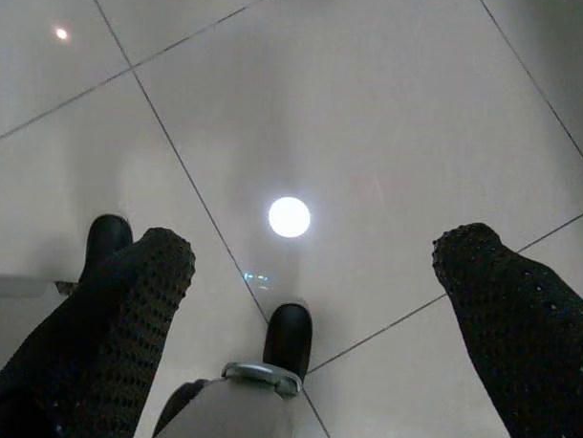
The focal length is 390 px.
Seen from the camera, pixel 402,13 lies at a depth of 0.617 m.
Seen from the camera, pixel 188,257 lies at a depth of 0.100 m.
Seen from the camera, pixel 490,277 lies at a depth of 0.079 m.
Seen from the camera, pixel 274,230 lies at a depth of 0.596 m.
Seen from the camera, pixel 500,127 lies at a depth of 0.606 m.
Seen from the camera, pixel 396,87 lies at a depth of 0.609 m.
